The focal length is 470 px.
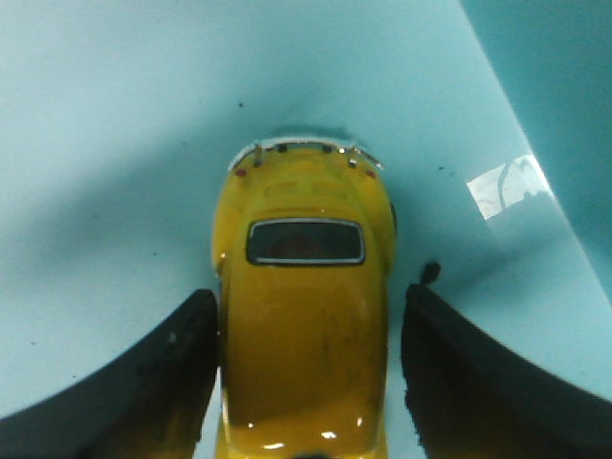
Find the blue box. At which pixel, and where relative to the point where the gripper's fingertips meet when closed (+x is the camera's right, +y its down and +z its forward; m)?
[114,114], offset (-0.051, -0.059, 0.011)

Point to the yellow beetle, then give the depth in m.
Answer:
(303, 315), 0.099 m

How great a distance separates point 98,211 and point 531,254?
4.81 inches

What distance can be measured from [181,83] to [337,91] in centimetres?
4.2

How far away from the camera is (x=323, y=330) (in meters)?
0.098

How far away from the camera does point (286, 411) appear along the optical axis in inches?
3.83

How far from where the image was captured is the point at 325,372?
0.322 feet

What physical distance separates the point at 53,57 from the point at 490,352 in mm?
125

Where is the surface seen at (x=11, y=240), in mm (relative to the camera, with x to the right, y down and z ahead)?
(-82, 8, 133)

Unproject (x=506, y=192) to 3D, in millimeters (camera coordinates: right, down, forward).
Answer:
(55, -5, 132)

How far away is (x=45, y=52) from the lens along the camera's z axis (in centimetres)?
12.5

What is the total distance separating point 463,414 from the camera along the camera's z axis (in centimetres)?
7.8

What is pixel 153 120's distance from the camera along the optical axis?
12.8cm

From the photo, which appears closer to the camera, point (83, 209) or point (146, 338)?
point (146, 338)

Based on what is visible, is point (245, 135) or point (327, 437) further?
point (245, 135)

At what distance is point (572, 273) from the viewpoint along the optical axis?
0.445 feet

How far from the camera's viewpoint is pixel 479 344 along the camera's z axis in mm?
85

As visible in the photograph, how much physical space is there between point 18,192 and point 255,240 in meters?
0.074
